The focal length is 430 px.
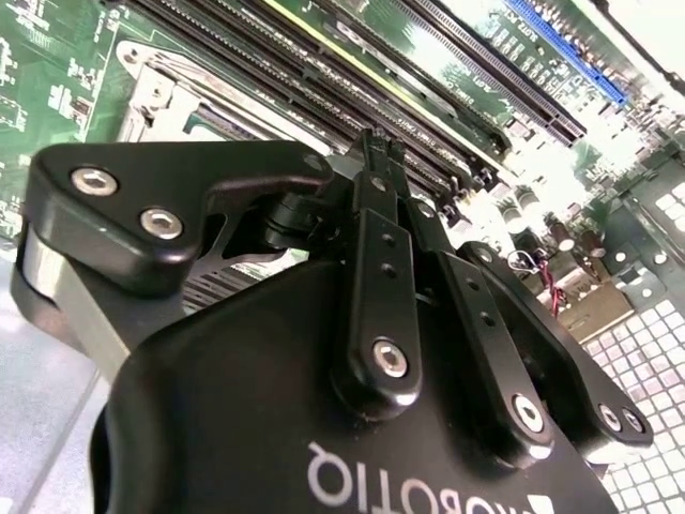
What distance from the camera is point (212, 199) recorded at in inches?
3.59

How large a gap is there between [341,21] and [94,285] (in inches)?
4.38

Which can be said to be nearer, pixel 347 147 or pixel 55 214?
pixel 55 214

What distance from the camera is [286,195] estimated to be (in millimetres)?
112

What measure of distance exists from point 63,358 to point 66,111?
105 mm

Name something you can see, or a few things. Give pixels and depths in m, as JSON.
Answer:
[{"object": "socket", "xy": [161, 86], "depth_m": 0.147}]

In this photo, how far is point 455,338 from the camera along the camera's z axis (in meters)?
0.091

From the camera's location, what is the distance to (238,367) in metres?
0.064

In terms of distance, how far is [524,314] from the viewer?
112mm

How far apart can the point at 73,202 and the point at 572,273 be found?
189mm

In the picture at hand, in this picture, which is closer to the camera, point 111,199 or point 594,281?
point 111,199

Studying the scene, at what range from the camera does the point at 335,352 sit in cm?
7.3

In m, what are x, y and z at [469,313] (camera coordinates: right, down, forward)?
(0.028, 0.012, 0.092)

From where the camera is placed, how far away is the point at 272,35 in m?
0.139

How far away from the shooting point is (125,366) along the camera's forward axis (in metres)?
0.060

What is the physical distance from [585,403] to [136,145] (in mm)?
111

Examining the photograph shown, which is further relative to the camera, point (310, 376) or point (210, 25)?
point (210, 25)

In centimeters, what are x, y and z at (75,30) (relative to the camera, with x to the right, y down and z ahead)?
(-9.0, -7.6, 14.2)
